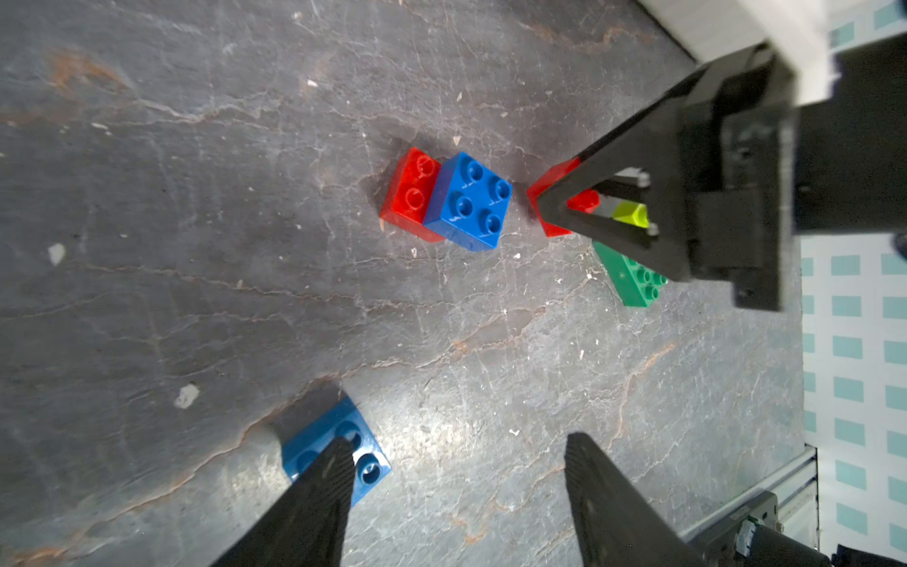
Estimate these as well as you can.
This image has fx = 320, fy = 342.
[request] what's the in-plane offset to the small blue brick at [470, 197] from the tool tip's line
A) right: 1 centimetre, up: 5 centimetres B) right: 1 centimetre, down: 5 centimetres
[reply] A)
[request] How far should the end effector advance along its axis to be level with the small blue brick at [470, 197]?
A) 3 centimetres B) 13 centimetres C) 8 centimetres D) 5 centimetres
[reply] C)
